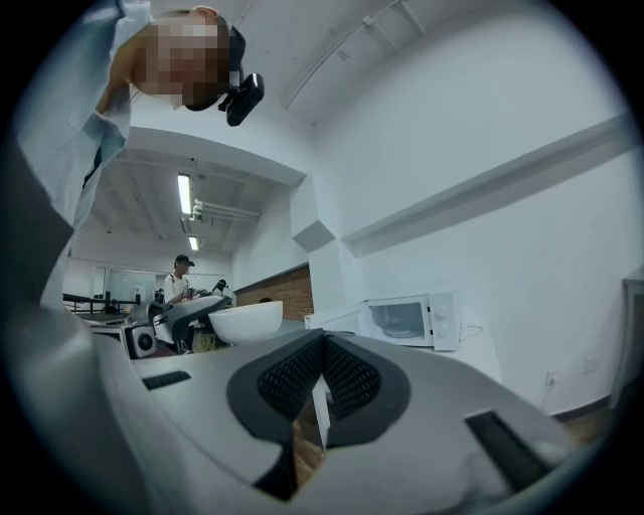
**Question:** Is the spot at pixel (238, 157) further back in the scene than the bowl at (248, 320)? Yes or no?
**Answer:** Yes.

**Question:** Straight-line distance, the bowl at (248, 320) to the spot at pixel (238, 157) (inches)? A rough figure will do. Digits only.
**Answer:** 51

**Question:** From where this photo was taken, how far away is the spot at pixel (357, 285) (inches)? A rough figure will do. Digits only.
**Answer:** 44

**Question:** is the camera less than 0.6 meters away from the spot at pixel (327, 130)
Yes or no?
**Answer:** No.

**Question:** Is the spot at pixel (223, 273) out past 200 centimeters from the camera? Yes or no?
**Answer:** Yes.

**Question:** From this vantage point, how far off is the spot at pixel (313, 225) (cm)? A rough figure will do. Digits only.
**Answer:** 113

